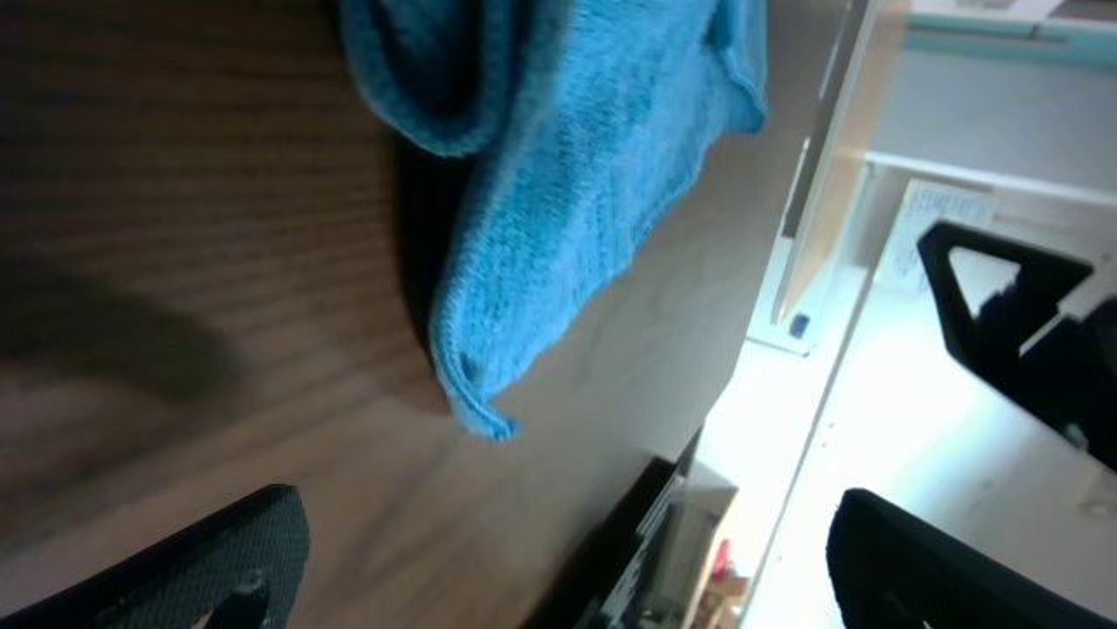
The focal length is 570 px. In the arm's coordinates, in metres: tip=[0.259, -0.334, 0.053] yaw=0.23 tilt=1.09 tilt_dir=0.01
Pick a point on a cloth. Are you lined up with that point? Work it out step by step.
Cloth: at (583, 93)
Going straight down, the gripper lands at: (282, 381)
Error right in the image ≈ 0.081 m
Error up in the image ≈ 0.044 m
Image right, in the arm's axes = (cos(yaw), sin(yaw)) = (cos(0.23), sin(0.23)) = (0.974, 0.228)
Image up, in the arm's axes = (-sin(yaw), cos(yaw)) = (-0.228, 0.974)
Move = error right × image right + error up × image up = 0.081 × (0.974, 0.228) + 0.044 × (-0.228, 0.974) = (0.069, 0.061) m
Goal = tip + move = (0.259, -0.334) + (0.069, 0.061) = (0.328, -0.273) m
Distance to move = √(0.069² + 0.061²) = 0.092 m
Lined up (within 0.02 m)? 0.092 ≥ 0.02, so no
